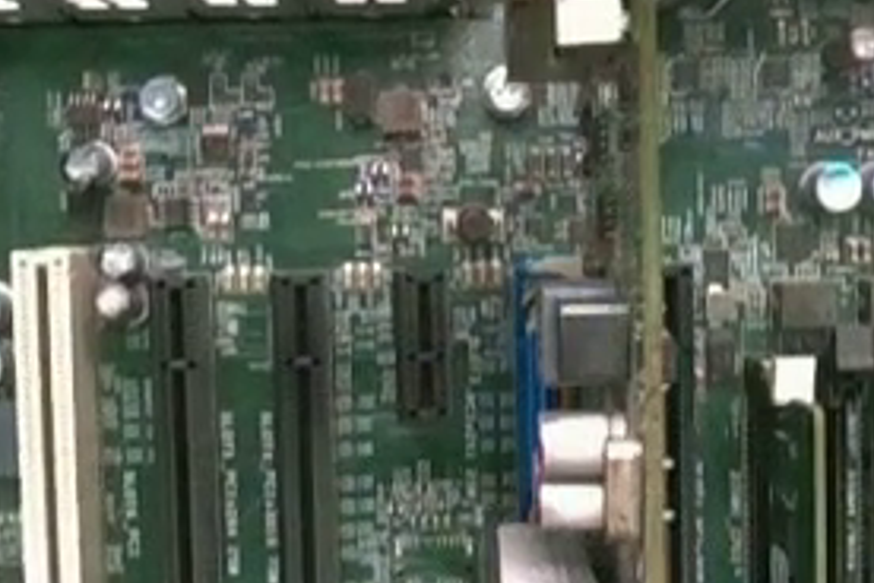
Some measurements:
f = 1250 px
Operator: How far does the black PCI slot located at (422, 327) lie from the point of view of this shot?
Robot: ~206 mm
